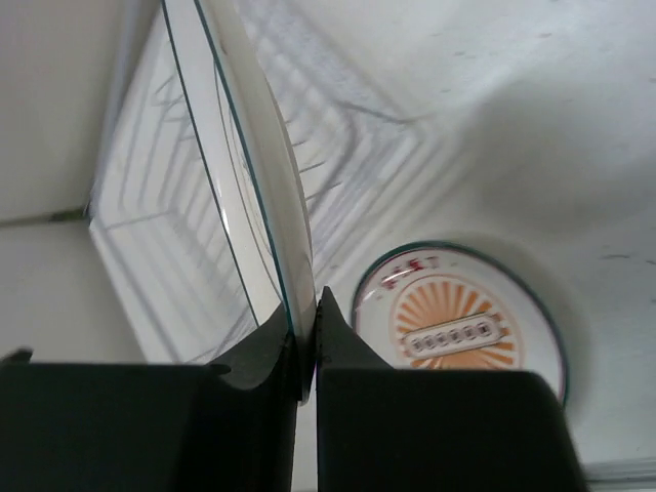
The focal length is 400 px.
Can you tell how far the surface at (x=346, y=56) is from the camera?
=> Depth: 0.381 m.
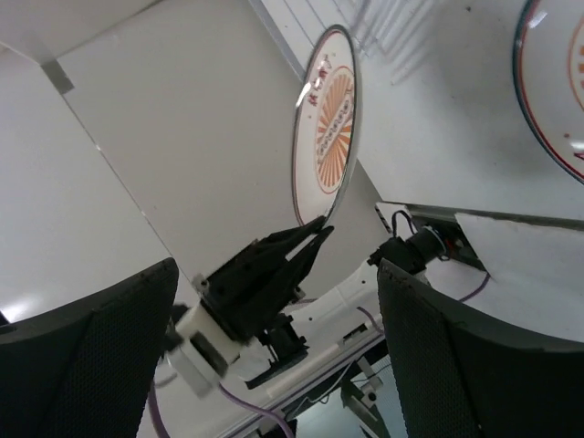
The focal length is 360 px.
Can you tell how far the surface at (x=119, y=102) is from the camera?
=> Depth: 0.895 m.
